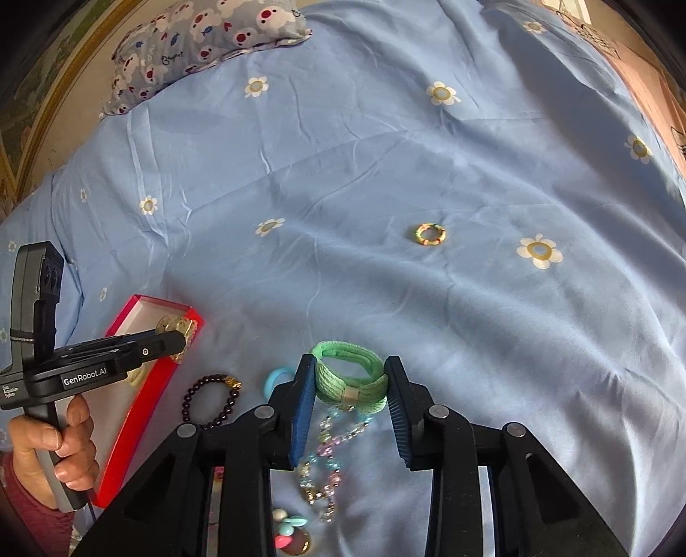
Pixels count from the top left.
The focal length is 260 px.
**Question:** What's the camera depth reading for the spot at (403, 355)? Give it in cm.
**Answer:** The depth of the spot at (403, 355) is 17 centimeters.

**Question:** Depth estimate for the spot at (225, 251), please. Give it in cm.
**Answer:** The camera depth at the spot at (225, 251) is 35 centimeters.

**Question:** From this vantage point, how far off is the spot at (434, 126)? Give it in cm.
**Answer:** The distance between the lens and the spot at (434, 126) is 31 centimeters.

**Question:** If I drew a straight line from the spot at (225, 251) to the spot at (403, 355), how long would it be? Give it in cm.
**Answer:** Going straight from the spot at (225, 251) to the spot at (403, 355) covers 30 centimeters.

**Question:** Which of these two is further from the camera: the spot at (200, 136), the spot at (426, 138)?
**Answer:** Between the spot at (200, 136) and the spot at (426, 138), the more distant from the lens is the spot at (200, 136).

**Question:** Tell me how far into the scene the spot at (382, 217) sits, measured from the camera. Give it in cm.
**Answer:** The picture puts the spot at (382, 217) at a depth of 29 centimeters.

